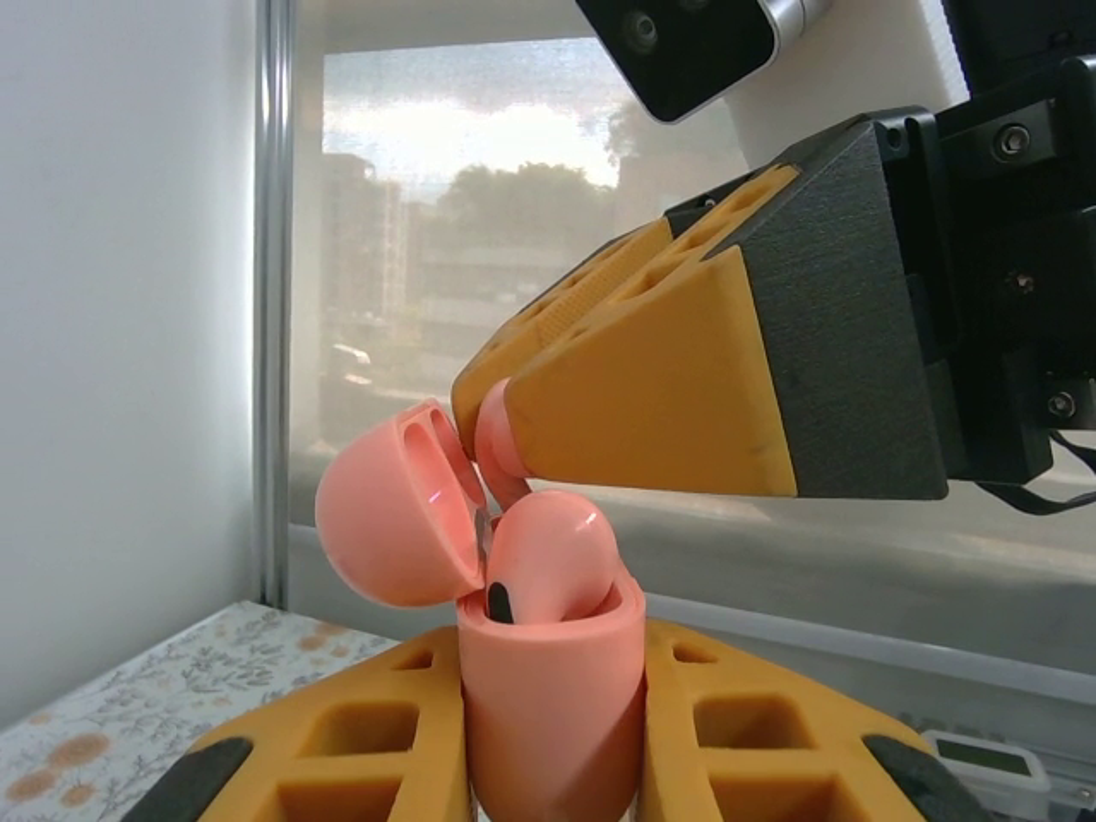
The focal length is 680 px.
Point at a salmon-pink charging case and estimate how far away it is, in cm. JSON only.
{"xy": [553, 689], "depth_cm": 6.6}
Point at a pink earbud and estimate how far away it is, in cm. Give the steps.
Location: (553, 560)
Edge pixels: (488, 557), (619, 557)
Apparent size = 619 - 488 = 131 px
Real size ≈ 1.5 cm
Depth = focal length × real size / apparent size = 680 × 1.5 / 131 = 7.8 cm
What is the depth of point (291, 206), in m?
0.785
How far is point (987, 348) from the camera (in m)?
0.115
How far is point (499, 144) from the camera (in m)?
0.736
